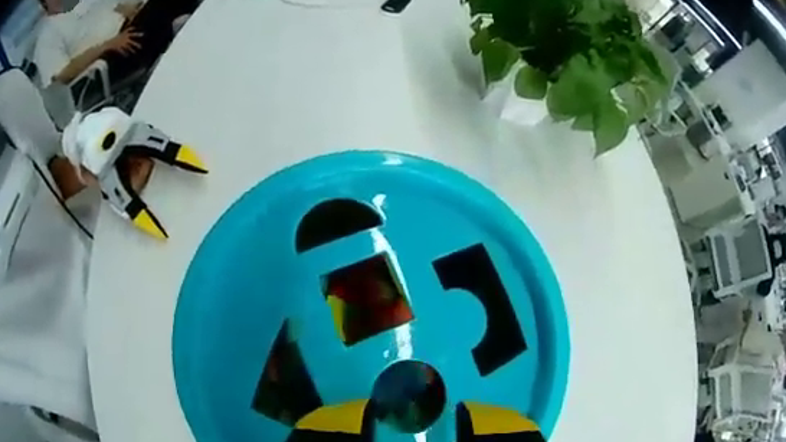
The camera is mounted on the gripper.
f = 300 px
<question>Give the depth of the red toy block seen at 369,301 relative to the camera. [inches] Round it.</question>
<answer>Roughly 5 inches.</answer>
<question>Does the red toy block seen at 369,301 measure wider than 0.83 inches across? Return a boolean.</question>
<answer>True</answer>
